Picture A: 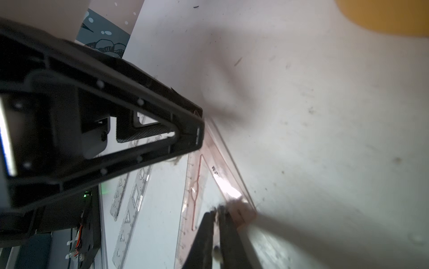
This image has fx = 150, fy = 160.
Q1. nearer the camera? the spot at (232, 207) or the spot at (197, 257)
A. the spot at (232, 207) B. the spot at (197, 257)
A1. B. the spot at (197, 257)

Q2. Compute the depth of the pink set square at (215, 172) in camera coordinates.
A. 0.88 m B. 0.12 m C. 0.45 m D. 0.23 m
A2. B. 0.12 m

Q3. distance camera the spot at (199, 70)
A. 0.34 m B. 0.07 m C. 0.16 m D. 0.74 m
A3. C. 0.16 m

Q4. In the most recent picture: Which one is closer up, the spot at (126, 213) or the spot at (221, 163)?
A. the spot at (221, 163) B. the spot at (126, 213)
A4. A. the spot at (221, 163)

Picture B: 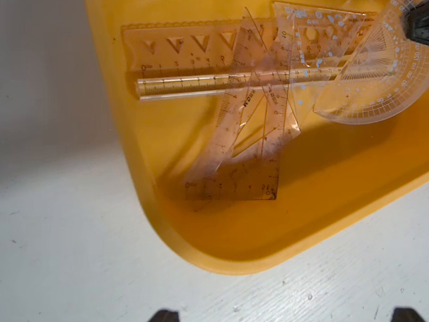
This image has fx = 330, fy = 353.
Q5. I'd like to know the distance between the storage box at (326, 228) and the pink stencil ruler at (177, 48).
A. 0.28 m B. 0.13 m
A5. B. 0.13 m

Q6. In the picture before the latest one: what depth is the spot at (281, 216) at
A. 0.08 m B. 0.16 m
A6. A. 0.08 m

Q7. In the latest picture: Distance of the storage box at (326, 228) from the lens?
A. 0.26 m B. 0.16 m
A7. B. 0.16 m

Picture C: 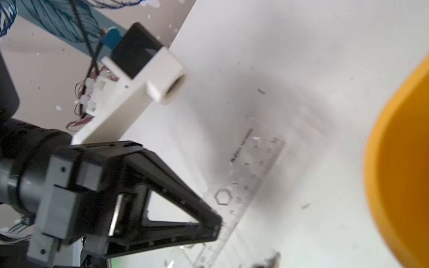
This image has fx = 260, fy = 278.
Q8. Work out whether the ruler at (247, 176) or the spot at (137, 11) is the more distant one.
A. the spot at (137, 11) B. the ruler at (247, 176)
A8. A. the spot at (137, 11)

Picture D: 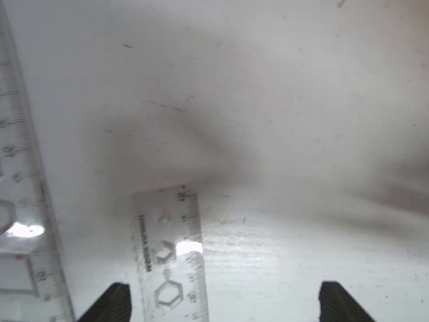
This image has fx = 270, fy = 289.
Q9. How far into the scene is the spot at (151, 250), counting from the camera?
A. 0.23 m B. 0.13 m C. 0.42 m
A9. B. 0.13 m

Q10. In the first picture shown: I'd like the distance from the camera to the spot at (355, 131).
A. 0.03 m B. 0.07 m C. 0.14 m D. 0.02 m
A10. B. 0.07 m

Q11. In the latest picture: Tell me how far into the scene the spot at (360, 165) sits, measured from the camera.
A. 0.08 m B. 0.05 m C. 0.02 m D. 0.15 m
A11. D. 0.15 m

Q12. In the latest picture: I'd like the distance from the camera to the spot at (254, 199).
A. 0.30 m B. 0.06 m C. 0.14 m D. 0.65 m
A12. C. 0.14 m

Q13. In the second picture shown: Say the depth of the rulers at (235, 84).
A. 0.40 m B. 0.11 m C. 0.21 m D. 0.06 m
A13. C. 0.21 m

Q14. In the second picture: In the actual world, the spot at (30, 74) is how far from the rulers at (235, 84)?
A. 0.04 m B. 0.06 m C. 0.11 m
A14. C. 0.11 m

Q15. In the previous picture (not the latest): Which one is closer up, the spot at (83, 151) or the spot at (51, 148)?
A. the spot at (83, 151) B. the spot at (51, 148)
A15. A. the spot at (83, 151)

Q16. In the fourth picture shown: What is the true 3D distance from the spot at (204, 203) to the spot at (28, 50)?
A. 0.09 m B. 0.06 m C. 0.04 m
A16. A. 0.09 m

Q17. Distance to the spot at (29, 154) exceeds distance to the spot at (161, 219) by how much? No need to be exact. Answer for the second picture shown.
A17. 0.05 m

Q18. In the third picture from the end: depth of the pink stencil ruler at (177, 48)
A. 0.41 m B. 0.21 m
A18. B. 0.21 m

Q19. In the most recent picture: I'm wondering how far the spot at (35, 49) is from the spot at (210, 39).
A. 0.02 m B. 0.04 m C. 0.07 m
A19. C. 0.07 m

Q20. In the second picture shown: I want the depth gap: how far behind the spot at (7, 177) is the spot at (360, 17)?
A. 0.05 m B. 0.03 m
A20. A. 0.05 m

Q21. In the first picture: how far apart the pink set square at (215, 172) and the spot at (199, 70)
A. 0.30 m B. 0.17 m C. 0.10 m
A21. C. 0.10 m

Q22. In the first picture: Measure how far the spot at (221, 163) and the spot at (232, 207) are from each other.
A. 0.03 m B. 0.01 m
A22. A. 0.03 m

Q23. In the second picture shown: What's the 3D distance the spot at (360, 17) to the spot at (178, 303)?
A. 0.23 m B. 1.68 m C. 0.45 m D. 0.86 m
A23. A. 0.23 m

